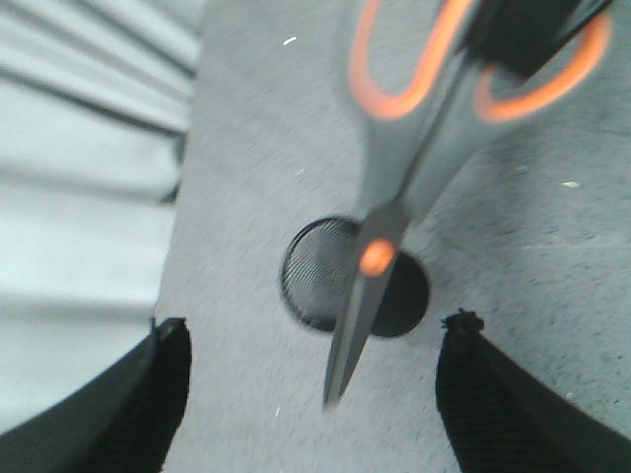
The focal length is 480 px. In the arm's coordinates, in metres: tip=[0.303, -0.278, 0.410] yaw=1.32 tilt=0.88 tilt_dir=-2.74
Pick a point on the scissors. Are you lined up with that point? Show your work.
Scissors: pixel (419, 148)
Spot straight below the gripper: (547, 373)
Error right in the image ~ 0.010 m, after correcting for the viewing angle (in raw pixels, the point is left of the landing spot)
Error up in the image ~ 0.071 m
Image right, in the arm's axes = (cos(yaw), sin(yaw)) = (cos(1.32), sin(1.32)) = (0.248, 0.969)
Image up, in the arm's axes = (-sin(yaw), cos(yaw)) = (-0.969, 0.248)
Move = error right * image right + error up * image up = 0.010 * (0.248, 0.969) + 0.071 * (-0.969, 0.248) = (-0.066, 0.027) m
New position = tip + move = (0.303, -0.278) + (-0.066, 0.027) = (0.237, -0.251) m
Distance to move = sqrt((-0.066)**2 + 0.027**2) = 0.071 m
Lined up (within 0.02 m)? 0.071 >= 0.02, so no
